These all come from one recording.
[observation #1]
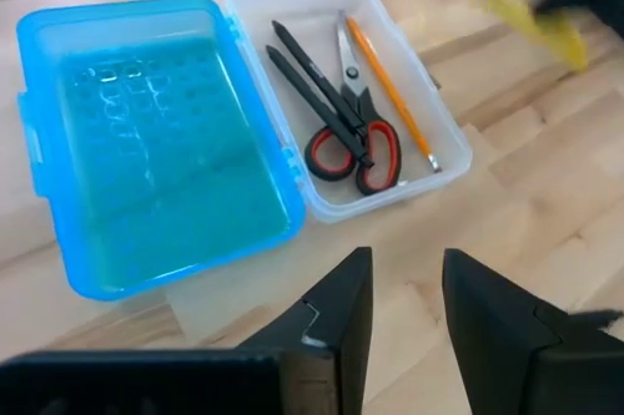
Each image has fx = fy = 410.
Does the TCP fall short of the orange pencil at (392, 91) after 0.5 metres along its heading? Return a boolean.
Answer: false
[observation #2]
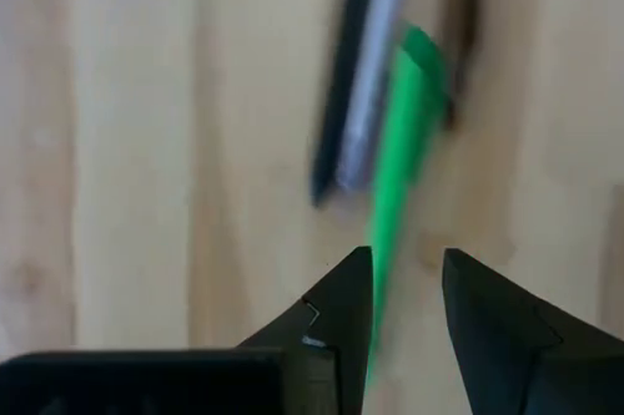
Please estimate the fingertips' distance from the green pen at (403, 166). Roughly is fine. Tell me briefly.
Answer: Distance is 0.05 metres.
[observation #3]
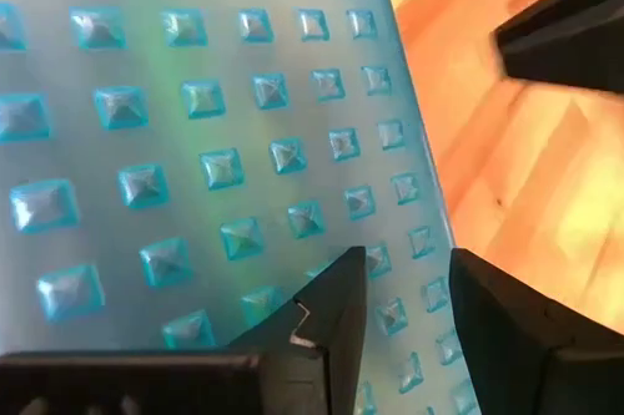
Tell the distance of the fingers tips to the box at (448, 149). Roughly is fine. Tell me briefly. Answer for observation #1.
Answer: roughly 0.23 metres
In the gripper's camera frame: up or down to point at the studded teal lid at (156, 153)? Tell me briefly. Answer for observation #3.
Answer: Shift up.
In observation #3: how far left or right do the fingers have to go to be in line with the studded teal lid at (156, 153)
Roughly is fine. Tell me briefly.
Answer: Close to 0.06 metres left.
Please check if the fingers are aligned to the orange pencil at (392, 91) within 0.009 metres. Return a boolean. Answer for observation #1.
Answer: false
